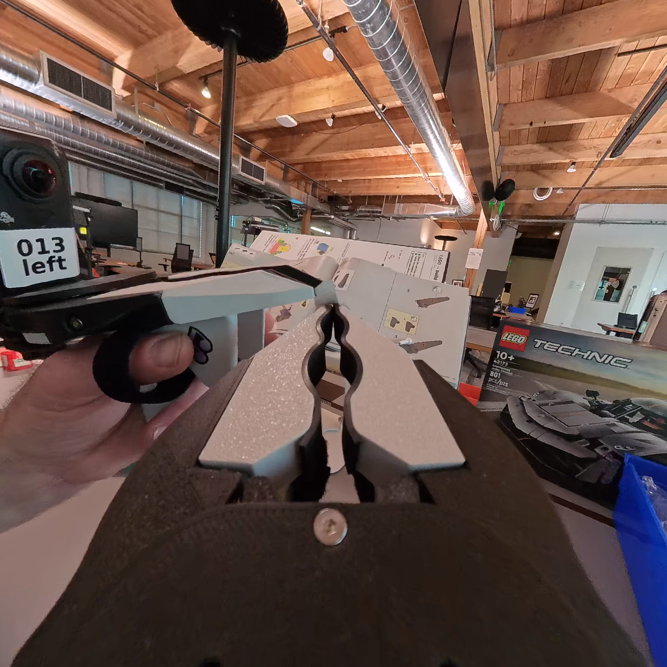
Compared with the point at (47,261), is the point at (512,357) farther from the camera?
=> Yes.
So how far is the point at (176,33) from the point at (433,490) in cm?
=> Approximately 490.2cm.
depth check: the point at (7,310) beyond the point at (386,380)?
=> Yes.
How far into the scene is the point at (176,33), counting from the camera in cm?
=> I'd say 313.0cm.
